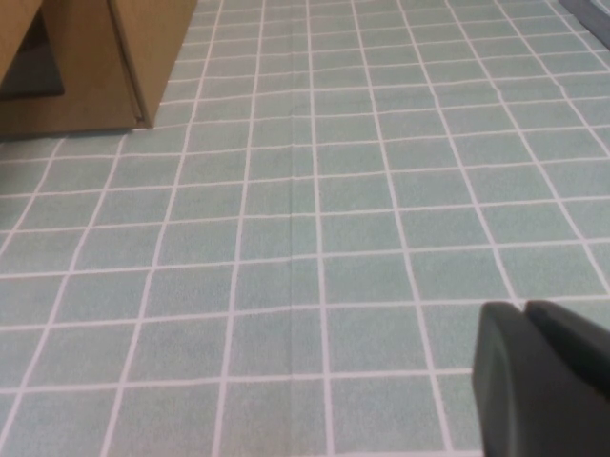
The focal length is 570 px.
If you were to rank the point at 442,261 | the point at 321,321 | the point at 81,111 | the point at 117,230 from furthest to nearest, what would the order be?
the point at 81,111 > the point at 117,230 > the point at 442,261 > the point at 321,321

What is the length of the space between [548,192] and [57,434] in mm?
291

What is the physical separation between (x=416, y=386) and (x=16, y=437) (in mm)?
171

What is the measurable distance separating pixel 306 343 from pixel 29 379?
129 millimetres

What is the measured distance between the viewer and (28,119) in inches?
16.63

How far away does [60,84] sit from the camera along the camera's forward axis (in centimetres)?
40.1

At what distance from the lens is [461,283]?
0.295m

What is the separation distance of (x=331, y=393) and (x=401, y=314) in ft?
0.184

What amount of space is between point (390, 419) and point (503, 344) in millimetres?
161

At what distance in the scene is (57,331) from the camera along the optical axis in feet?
0.947

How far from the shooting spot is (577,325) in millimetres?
99

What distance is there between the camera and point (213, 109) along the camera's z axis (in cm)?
44.8

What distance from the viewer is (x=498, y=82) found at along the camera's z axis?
0.450m

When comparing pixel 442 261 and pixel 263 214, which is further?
pixel 263 214

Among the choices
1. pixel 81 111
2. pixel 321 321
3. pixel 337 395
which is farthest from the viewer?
pixel 81 111

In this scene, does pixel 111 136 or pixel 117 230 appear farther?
pixel 111 136

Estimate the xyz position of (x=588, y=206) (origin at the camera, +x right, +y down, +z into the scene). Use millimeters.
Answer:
(167, -17, 333)

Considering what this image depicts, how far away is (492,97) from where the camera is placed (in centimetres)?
43.3

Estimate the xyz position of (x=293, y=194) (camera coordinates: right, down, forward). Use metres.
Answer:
(-0.003, -0.025, 0.360)

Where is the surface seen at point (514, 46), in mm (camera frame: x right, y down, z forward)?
(185, -162, 496)

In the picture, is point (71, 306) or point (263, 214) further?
point (263, 214)

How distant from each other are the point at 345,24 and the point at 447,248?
1.059ft

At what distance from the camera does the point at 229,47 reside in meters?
0.534
